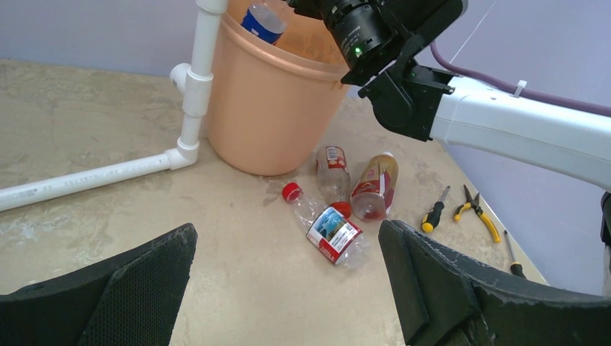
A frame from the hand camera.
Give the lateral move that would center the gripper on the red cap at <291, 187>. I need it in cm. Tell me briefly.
2.3 cm left.
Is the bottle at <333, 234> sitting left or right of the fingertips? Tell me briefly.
Hmm, right.
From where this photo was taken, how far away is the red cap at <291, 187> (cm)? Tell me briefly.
Around 53.1 cm.
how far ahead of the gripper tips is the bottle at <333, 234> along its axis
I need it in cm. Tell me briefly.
Still 16.6 cm.
